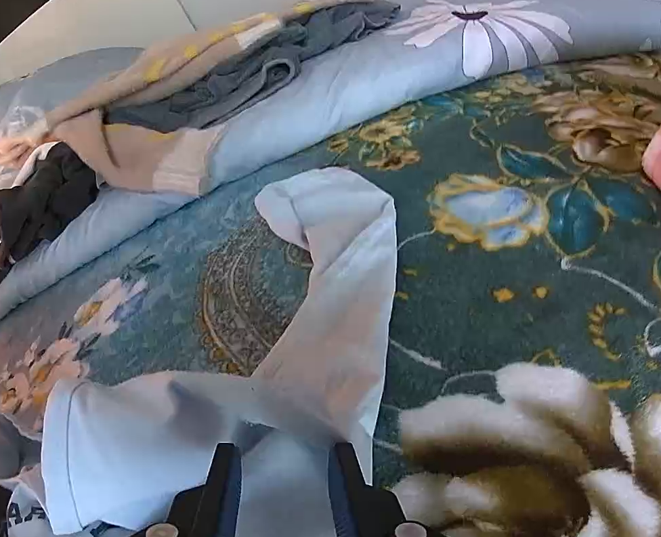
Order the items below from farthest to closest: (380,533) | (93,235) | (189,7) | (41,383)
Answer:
(189,7)
(93,235)
(41,383)
(380,533)

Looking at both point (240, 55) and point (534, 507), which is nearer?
point (534, 507)

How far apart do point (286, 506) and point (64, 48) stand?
182.2 cm

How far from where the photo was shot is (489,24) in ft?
1.162

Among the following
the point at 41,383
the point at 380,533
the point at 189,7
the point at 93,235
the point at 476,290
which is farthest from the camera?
the point at 189,7

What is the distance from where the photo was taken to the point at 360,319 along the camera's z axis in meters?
0.208

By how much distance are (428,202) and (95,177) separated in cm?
36.6

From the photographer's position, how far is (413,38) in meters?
0.385

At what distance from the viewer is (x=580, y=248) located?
0.201 meters

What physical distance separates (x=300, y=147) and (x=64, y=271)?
0.977ft

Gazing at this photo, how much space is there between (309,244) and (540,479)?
0.186 meters

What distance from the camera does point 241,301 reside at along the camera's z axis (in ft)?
0.878

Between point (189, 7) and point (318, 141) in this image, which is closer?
point (318, 141)

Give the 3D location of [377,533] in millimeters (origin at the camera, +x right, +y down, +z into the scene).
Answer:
(11, 54, 73)

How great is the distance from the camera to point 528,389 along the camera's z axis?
0.159 m

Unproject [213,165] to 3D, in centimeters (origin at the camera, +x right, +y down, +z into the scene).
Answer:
(-10.6, -10.0, 37.5)

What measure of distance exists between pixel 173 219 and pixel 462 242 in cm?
28.4

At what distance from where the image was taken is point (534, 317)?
18.3cm

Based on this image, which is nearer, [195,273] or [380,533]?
[380,533]

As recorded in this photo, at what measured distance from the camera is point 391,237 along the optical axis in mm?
248

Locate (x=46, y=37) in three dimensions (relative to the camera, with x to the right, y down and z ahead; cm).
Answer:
(-106.3, -100.9, 120.0)

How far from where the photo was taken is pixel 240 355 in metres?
0.234

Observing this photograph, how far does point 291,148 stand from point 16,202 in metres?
0.299
